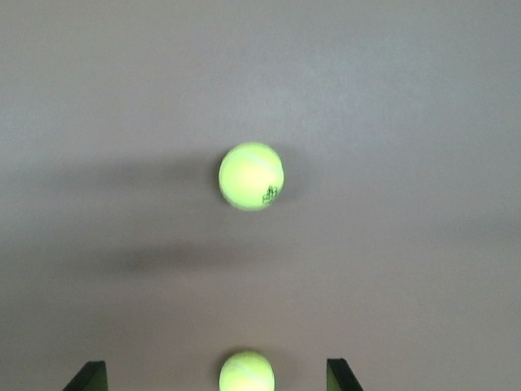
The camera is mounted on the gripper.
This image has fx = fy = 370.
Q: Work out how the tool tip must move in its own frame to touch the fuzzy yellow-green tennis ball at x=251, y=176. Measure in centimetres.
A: right: 2.2 cm / up: 9.0 cm / forward: 21.8 cm
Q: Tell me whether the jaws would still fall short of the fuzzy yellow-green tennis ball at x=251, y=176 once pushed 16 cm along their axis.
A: yes
